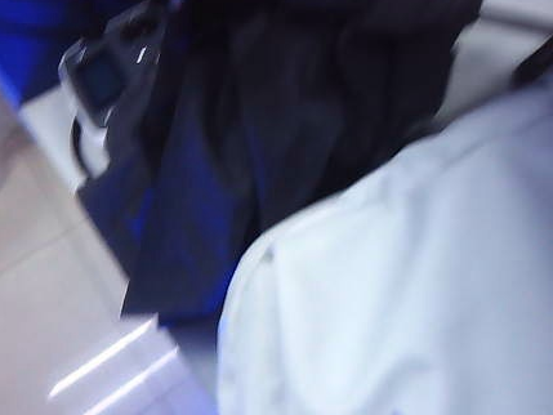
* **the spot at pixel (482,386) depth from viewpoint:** 0.26m.
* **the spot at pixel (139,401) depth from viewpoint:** 1.07m.
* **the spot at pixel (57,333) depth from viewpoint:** 1.19m.
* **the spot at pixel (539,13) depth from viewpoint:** 0.54m.
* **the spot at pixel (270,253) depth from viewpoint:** 0.33m.
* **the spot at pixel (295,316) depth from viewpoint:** 0.32m.
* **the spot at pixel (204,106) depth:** 0.40m.
